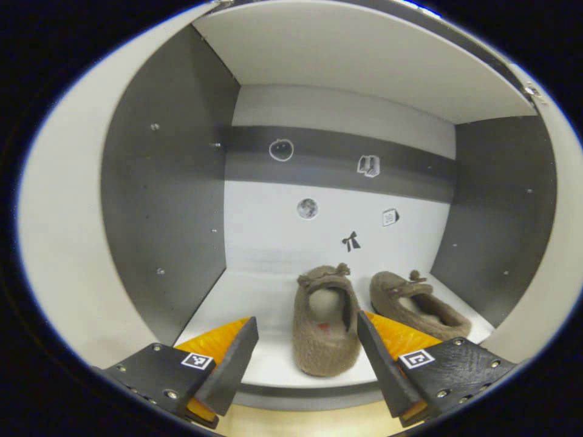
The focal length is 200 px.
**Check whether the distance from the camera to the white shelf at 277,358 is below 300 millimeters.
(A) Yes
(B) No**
(A) Yes

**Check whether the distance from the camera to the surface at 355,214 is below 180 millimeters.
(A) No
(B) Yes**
(A) No

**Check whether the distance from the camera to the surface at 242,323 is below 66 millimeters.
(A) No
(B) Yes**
(A) No

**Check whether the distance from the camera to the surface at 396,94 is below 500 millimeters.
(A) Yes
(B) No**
(A) Yes

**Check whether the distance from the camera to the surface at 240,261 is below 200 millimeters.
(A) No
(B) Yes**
(A) No

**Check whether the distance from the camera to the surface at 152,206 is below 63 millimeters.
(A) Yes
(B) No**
(B) No

